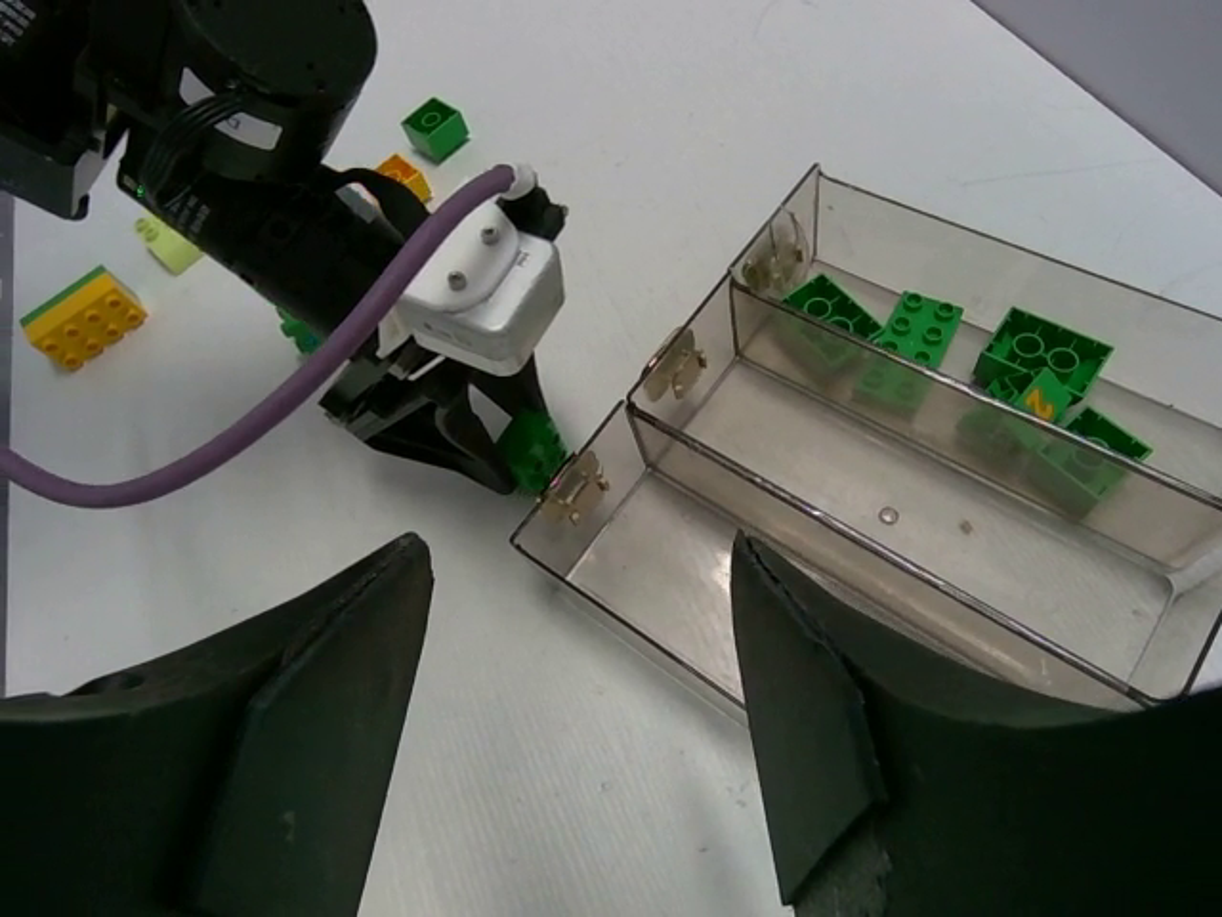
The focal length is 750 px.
Prompt: Quick one: depth of the yellow studded plastic brick at 86,319?
Response: Roughly 48.7 cm

Prompt: The yellow studded plastic brick at 86,319 — how long is it?
Response: Roughly 6.6 cm

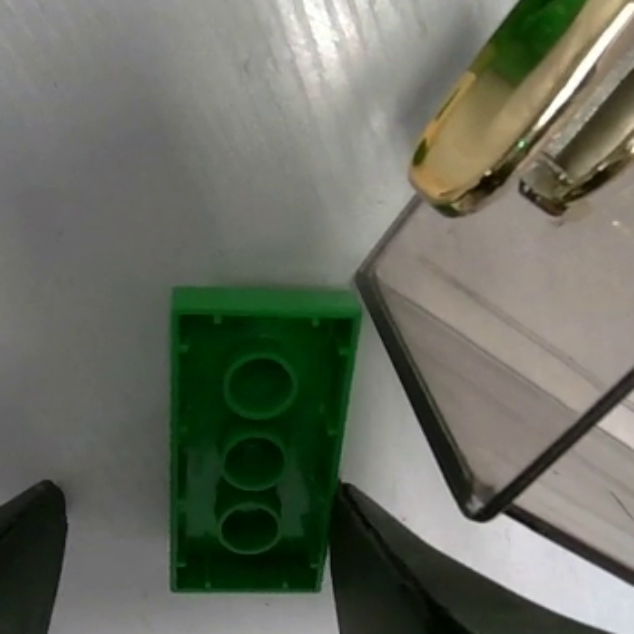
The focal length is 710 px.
Prompt: Quick one: depth of the chunky green brick?
Response: Roughly 12.0 cm

